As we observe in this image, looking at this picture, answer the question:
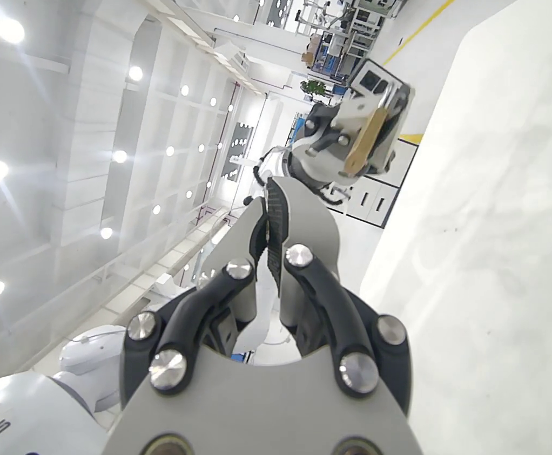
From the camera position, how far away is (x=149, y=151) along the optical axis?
4.438 m

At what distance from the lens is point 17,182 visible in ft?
8.366

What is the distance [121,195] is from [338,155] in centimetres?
486.3

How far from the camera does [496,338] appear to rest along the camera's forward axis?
0.865 ft

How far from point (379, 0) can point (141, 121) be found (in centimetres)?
430.6

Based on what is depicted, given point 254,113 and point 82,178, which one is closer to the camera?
point 82,178

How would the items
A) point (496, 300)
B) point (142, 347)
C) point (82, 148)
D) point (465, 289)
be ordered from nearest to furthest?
point (142, 347) → point (496, 300) → point (465, 289) → point (82, 148)

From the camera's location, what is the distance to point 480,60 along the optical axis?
40.5 cm

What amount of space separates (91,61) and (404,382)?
13.278ft

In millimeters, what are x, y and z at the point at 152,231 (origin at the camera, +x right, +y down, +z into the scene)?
(-2766, 100, 5574)

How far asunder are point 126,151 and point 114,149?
26.1cm

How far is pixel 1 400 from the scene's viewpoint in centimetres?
27.1

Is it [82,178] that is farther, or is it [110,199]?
[110,199]

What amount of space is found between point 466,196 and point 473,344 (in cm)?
19.2

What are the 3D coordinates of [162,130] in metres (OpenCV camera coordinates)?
(-2.147, -1.848, 4.516)

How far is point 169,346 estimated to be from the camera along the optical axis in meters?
0.064

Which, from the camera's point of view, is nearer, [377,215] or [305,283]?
[305,283]

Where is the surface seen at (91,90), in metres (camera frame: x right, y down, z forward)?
(-2.378, -1.752, 2.834)

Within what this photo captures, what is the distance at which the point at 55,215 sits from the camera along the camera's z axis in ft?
10.472

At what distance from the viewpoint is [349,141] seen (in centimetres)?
20.2

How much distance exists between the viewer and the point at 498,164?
0.321 metres

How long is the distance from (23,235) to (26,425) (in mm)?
3909

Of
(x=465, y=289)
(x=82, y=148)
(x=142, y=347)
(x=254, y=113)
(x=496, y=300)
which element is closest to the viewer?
(x=142, y=347)
